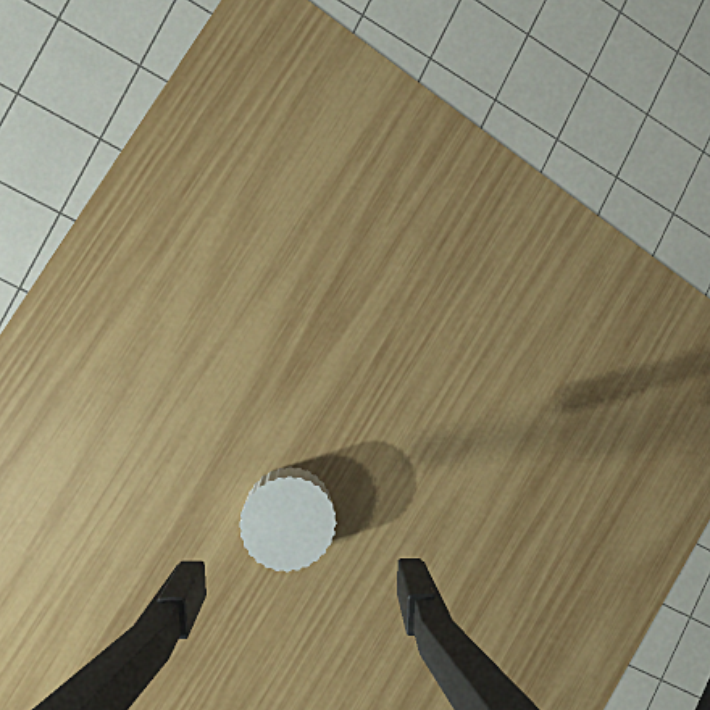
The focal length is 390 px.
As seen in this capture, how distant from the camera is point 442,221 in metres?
0.24

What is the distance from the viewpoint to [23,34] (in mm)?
212

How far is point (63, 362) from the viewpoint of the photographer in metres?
0.20

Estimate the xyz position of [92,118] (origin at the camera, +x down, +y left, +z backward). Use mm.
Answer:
(-124, 141, -214)

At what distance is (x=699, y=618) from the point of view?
250 millimetres

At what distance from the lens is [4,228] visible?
20.3 centimetres

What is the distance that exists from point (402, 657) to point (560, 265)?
25.8cm

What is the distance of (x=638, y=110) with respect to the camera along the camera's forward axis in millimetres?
265

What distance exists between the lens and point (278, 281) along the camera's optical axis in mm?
222

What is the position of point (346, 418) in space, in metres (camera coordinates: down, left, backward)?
(0.039, 0.005, -0.222)

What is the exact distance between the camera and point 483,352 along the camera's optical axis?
0.780ft

